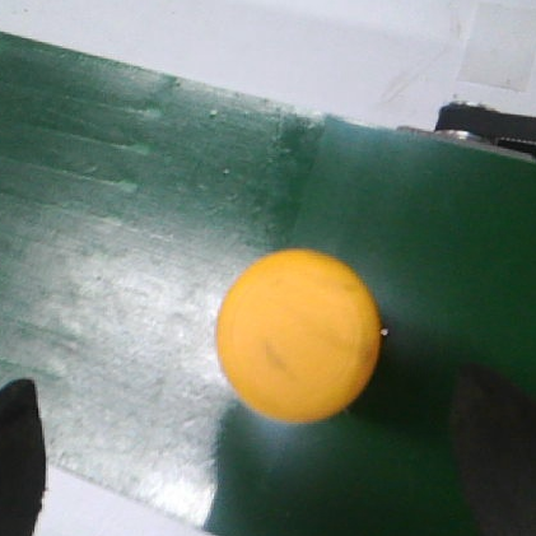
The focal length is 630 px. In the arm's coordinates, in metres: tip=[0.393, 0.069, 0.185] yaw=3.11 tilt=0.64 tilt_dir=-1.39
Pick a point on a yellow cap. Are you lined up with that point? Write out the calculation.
Yellow cap: pixel (298, 335)
Where the gripper would land if it went straight down: (280, 422)
Offset right in the image ≈ 0.005 m
Offset up in the image ≈ 0.019 m
Image right, in the arm's axes = (cos(yaw), sin(yaw)) = (cos(3.11), sin(3.11)) = (-1.000, 0.032)
Image up, in the arm's axes = (-sin(yaw), cos(yaw)) = (-0.032, -1.000)
Move = offset right * image right + offset up * image up = 0.005 * (-1.000, 0.032) + 0.019 * (-0.032, -1.000) = (-0.006, -0.019) m
New position = tip + move = (0.393, 0.069) + (-0.006, -0.019) = (0.387, 0.050) m
Distance to move = sqrt((-0.006)^2 + (-0.019)^2) = 0.01992 m
Lined up (within 0.02 m)? 0.01992 < 0.02, so yes
